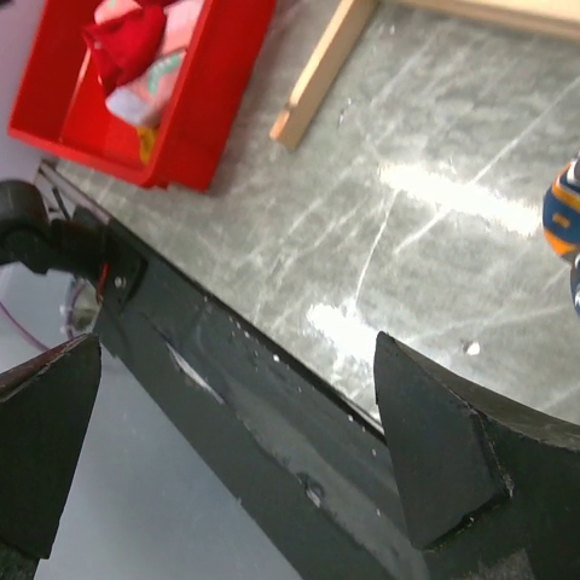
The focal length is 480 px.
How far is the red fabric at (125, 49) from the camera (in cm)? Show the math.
Real size ≈ 8.1 cm
Edge pixels: (94, 61), (162, 36)
Size in pixels = sqrt((162 - 94)^2 + (61 - 36)^2) = 72 px
Depth = focal length * real size / size in pixels = 480 * 8.1 / 72 = 54.0 cm
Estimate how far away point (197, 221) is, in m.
0.481
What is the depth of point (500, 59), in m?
0.298
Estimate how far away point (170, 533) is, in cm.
42.8
